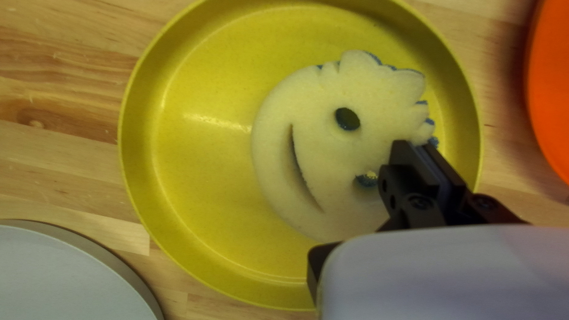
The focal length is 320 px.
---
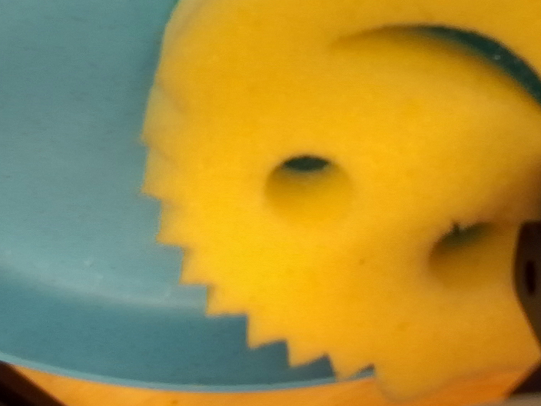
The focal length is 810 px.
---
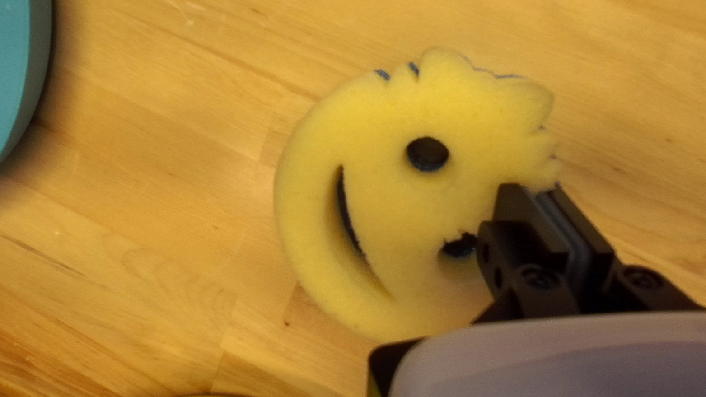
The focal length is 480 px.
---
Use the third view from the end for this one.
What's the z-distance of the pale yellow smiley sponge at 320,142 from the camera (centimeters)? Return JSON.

{"value_cm": 16.8}

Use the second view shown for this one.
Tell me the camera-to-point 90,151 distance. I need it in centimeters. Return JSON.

{"value_cm": 18.6}

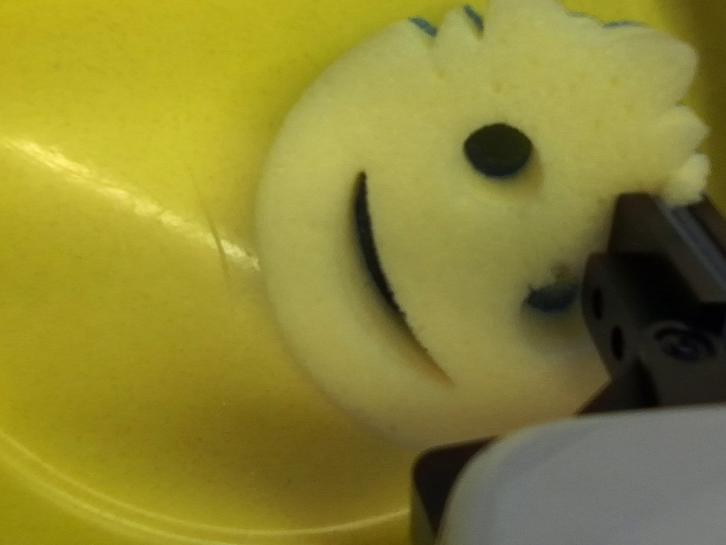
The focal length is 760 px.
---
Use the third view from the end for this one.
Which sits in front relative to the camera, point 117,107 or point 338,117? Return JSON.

{"value": "point 338,117"}

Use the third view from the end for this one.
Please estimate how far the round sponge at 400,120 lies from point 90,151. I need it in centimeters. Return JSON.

{"value_cm": 7.6}

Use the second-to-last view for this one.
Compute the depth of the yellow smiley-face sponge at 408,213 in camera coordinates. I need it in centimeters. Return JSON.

{"value_cm": 16.5}

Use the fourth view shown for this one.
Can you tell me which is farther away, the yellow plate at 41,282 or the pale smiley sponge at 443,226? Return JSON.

{"value": "yellow plate"}

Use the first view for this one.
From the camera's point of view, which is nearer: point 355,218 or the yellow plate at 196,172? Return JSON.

{"value": "point 355,218"}

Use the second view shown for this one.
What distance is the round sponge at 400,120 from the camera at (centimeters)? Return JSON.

{"value_cm": 14.5}

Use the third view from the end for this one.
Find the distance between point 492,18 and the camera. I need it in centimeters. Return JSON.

{"value_cm": 13.4}

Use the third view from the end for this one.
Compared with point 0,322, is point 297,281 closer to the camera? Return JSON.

{"value": true}

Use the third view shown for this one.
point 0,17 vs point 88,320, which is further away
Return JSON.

{"value": "point 88,320"}

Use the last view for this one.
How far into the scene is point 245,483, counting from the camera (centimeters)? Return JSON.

{"value_cm": 23.0}

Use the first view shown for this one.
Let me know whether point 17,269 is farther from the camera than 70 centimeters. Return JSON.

{"value": false}

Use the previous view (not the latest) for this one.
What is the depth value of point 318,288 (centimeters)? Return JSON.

{"value_cm": 18.0}

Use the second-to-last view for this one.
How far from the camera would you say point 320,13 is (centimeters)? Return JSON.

{"value_cm": 18.8}

